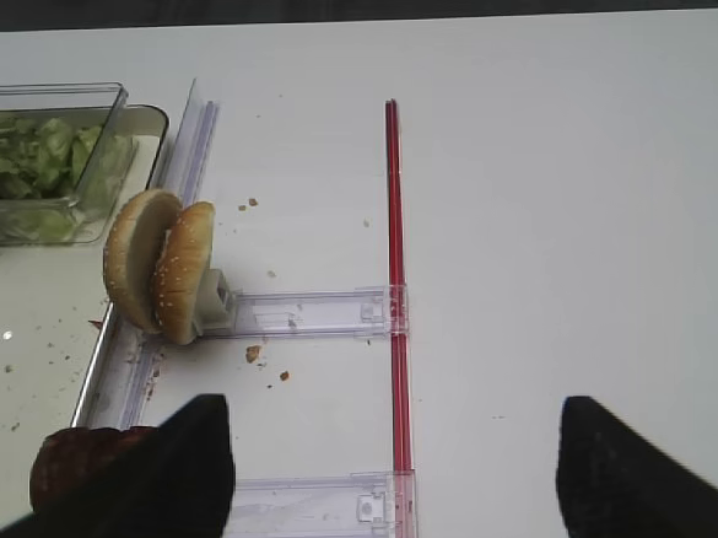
Q1. if the hand moves 60 mm straight ahead, does it still fall short of the patties near [75, 460]
Format: JSON
A1. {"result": true}

Q2. The patties near [75, 460] is the target. How far do I shift sideways and vertically to align (millimetres)? A rough figure will do. Format: JSON Use signs: + is right and up.
A2. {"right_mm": -153, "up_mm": -114}

